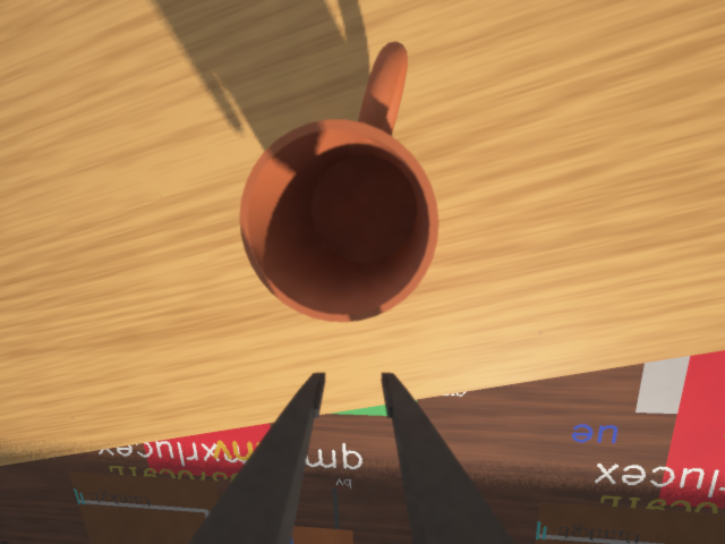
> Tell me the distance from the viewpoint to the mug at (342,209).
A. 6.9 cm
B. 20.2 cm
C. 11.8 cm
B. 20.2 cm
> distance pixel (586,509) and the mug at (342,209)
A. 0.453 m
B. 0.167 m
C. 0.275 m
C. 0.275 m
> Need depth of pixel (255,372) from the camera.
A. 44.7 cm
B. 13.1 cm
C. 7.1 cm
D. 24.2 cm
D. 24.2 cm
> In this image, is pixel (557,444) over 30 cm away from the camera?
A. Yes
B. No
B. No
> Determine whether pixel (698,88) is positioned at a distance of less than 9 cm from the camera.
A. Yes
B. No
B. No
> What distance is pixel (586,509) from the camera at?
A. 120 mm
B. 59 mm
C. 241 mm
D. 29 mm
C. 241 mm
